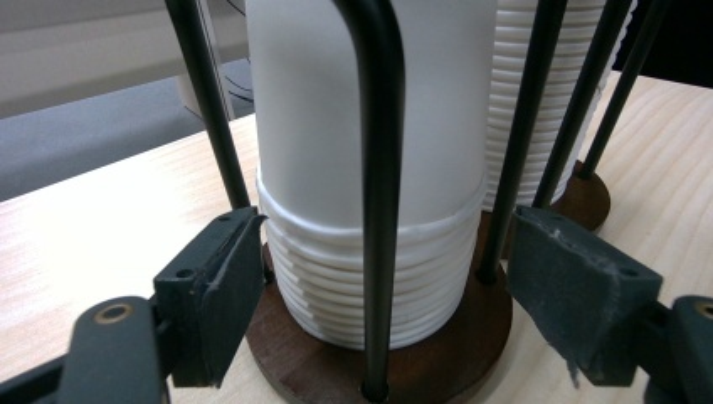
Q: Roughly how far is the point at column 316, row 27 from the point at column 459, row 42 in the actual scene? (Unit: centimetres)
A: 2.8 centimetres or so.
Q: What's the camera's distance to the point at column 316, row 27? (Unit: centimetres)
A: The camera is 6.9 centimetres from the point at column 316, row 27.
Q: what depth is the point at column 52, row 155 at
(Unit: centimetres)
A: Its depth is about 161.1 centimetres.
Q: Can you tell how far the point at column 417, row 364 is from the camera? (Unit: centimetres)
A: 12.0 centimetres, roughly.
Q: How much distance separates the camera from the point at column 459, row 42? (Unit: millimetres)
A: Around 71 millimetres.
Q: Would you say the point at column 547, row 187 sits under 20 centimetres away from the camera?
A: Yes
